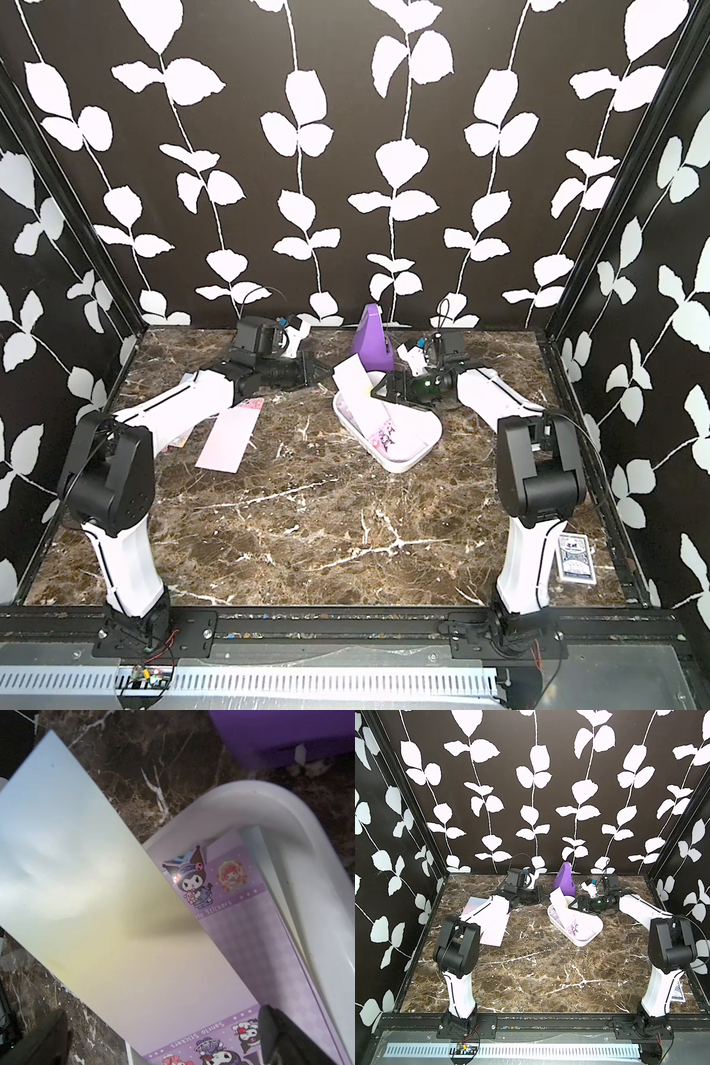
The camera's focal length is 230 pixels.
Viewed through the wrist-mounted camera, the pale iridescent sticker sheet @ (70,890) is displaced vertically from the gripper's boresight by 34mm up.
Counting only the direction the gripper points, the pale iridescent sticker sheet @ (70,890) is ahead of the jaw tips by 42mm.
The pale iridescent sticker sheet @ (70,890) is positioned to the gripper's left.
